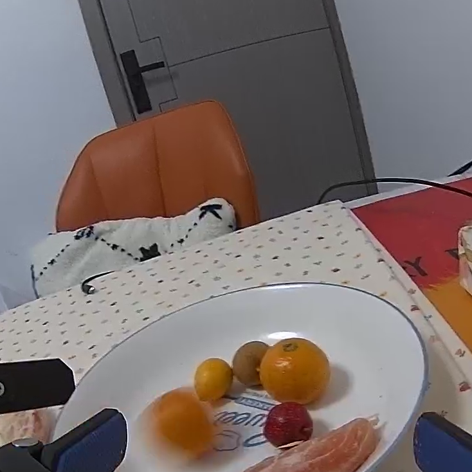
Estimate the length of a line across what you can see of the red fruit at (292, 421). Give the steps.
True span ≈ 2.4 cm
Endpoints: (264, 430), (310, 417)
Apparent span = √((310 - 264)² + (430 - 417)²) = 48 px
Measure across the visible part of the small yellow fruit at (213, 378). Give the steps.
True span ≈ 2.6 cm
Endpoints: (213, 358), (213, 400)
Apparent span = 400 - 358 = 42 px
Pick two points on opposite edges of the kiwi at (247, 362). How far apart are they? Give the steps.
True span ≈ 2.6 cm
Endpoints: (243, 383), (253, 341)
Apparent span = √((253 - 243)² + (383 - 341)²) = 43 px
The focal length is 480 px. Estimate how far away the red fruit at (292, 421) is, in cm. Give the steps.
Distance = focal length × true span / apparent span = 480 × 2.4 / 48 = 24.0 cm
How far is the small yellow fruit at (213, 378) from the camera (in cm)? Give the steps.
Distance = focal length × true span / apparent span = 480 × 2.6 / 42 = 29.7 cm
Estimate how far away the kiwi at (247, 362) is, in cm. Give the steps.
Distance = focal length × true span / apparent span = 480 × 2.6 / 43 = 29.0 cm
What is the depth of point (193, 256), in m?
0.557
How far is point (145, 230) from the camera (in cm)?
92.6
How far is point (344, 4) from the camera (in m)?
1.464
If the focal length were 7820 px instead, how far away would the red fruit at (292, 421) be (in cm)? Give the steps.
Distance = focal length × true span / apparent span = 7820 × 2.4 / 48 = 391.0 cm
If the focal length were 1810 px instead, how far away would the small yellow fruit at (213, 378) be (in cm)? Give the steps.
Distance = focal length × true span / apparent span = 1810 × 2.6 / 42 = 112.0 cm
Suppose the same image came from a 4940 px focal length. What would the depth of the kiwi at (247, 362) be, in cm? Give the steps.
Distance = focal length × true span / apparent span = 4940 × 2.6 / 43 = 298.7 cm
